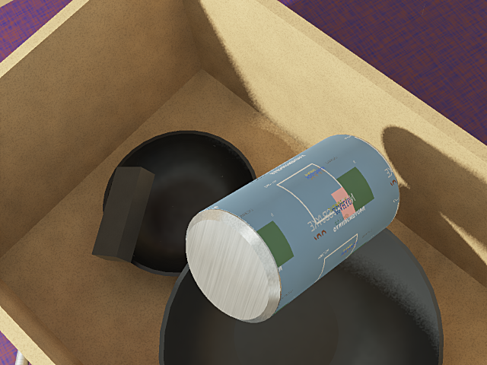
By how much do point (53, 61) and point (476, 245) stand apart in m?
0.313

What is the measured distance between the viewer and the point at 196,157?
647 mm

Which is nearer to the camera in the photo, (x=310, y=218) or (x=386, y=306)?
(x=310, y=218)

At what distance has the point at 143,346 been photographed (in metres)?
0.598

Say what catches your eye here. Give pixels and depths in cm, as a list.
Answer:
- block (123, 214): 58.6 cm

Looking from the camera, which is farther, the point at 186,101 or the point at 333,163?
the point at 186,101

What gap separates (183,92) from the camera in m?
0.687

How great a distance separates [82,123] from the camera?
24.04 inches

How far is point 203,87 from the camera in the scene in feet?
2.254

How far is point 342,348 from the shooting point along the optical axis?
572mm

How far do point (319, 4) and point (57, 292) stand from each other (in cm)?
33.7

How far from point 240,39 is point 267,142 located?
0.107 metres

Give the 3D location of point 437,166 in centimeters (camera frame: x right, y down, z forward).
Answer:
(12.1, -1.0, 49.9)

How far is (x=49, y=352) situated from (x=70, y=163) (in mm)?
211

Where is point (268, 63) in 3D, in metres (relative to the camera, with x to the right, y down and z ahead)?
(0.018, -0.086, 0.576)

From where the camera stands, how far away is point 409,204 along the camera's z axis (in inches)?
22.78

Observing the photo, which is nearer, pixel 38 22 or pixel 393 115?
pixel 393 115

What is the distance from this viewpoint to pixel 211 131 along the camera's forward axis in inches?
26.30
